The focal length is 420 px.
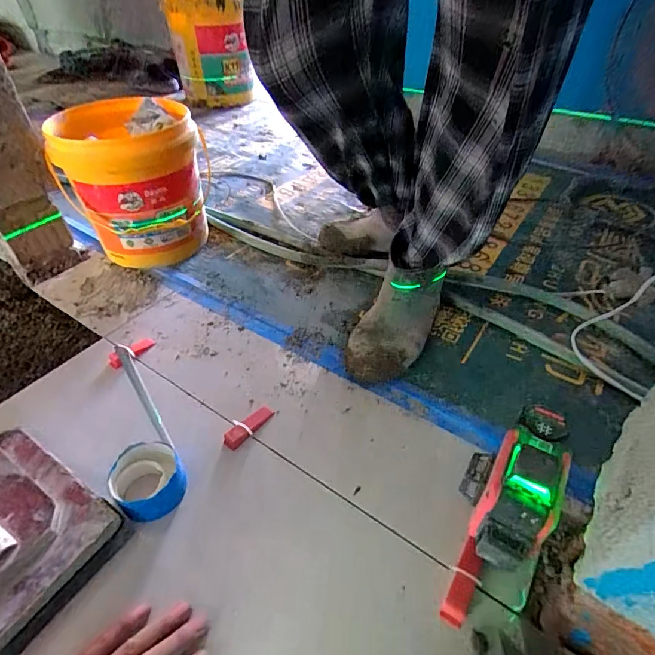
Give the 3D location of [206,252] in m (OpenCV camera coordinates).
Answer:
(-0.244, -0.151, 0.840)

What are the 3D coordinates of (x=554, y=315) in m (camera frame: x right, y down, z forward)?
(0.384, -0.020, 0.703)

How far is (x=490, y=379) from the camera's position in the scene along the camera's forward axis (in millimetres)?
604

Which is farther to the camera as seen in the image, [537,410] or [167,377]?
[167,377]

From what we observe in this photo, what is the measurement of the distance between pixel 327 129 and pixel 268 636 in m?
0.540

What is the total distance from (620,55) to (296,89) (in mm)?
990

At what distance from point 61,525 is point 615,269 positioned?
3.069 ft

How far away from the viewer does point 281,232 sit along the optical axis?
88.1 centimetres

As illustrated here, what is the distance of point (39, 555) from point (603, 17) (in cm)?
131.0

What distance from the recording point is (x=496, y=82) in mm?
387

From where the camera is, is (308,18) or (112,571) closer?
(308,18)

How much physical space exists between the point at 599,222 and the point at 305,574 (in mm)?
951

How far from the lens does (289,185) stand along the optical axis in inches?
41.64

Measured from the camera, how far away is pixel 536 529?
1.198 ft

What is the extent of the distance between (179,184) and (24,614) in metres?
0.623

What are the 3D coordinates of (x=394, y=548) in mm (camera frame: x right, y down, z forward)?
(71, 232, 438)

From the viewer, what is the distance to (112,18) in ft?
5.265

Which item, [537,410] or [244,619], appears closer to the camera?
[244,619]

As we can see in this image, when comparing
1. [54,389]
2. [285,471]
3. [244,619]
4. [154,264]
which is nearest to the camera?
[244,619]

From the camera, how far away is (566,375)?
1.992 ft

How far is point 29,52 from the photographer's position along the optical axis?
6.788 feet

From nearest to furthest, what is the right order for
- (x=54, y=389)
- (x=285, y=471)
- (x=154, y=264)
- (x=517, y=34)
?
1. (x=517, y=34)
2. (x=285, y=471)
3. (x=54, y=389)
4. (x=154, y=264)

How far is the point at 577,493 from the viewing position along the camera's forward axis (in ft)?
1.570
